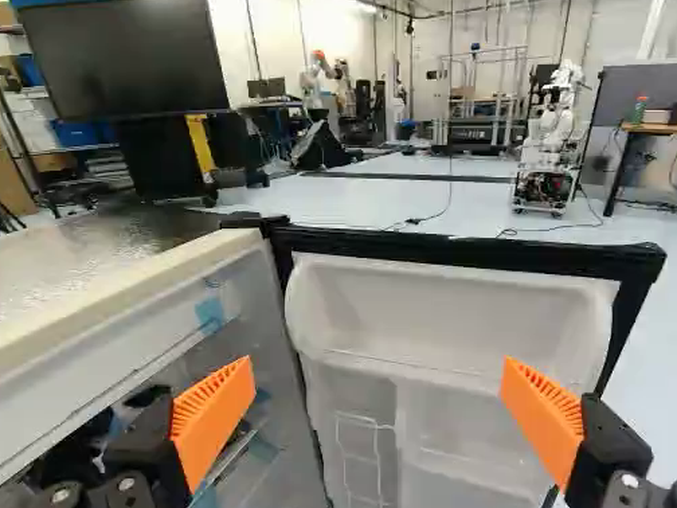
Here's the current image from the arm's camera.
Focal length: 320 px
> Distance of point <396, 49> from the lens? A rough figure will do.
Point <396, 49> sits about 7.9 m away.
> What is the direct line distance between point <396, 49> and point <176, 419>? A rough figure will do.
roughly 9.3 m
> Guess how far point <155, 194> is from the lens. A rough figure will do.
Approximately 4.0 m.
